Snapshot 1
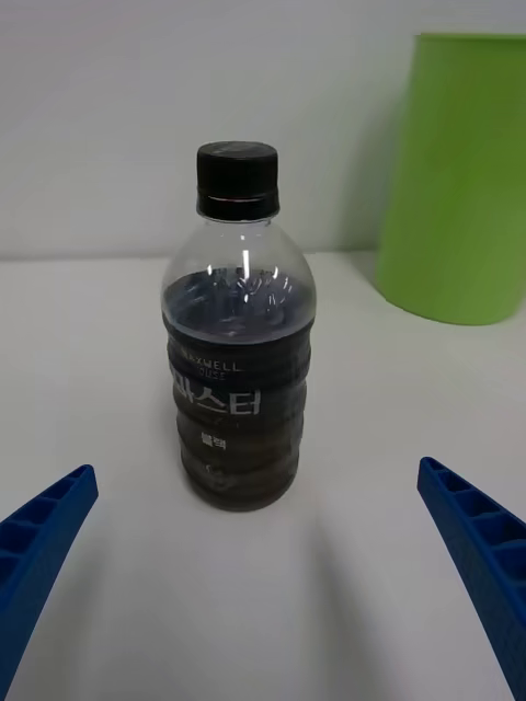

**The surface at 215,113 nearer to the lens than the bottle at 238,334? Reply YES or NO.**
NO.

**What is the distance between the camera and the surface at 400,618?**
192 mm.

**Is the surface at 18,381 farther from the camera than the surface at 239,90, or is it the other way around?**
The surface at 239,90.

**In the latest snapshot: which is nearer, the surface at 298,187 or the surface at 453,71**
The surface at 453,71.

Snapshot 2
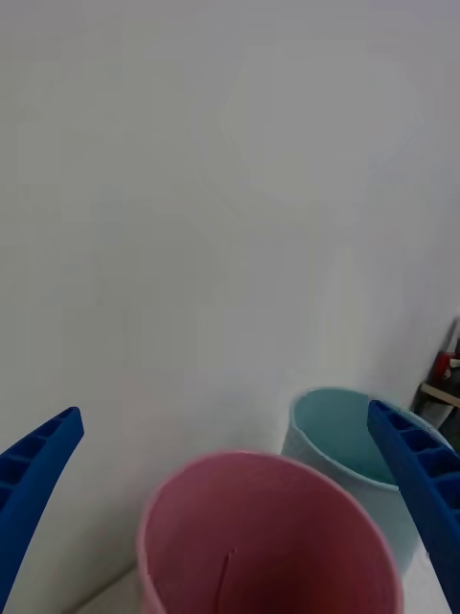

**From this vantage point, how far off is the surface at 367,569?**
247 mm.

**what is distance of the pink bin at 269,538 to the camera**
319 mm.

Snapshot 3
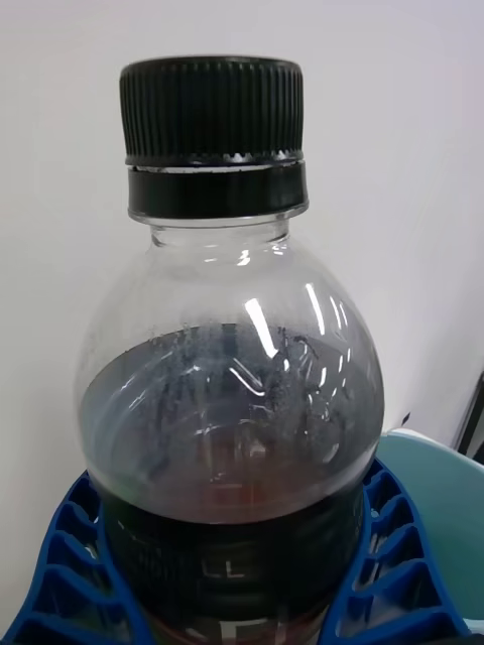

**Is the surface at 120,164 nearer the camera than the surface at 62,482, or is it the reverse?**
The surface at 120,164.

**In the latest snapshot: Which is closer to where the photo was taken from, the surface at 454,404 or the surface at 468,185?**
The surface at 468,185.

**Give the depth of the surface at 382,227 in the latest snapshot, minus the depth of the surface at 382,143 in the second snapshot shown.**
-84 mm.

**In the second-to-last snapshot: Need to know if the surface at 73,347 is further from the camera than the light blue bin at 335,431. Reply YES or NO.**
NO.

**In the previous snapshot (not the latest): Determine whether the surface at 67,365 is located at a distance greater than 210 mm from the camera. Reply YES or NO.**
YES.

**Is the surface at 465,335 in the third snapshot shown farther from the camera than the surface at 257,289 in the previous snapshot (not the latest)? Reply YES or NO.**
YES.

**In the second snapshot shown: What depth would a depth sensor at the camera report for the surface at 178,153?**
275 mm.

